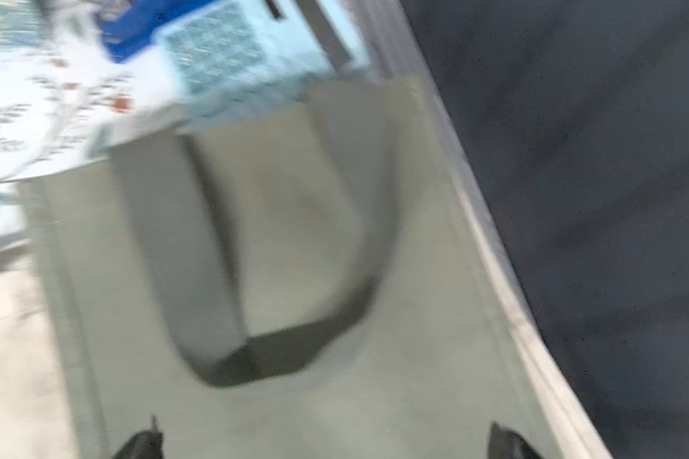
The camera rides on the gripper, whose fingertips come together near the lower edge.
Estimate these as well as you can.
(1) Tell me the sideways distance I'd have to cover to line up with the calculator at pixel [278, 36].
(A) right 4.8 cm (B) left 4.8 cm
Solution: (B) left 4.8 cm
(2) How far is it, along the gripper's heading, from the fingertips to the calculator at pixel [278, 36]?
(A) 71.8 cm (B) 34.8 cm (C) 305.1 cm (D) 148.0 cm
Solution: (B) 34.8 cm
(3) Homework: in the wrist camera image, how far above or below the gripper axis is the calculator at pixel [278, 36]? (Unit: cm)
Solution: up 1.0 cm
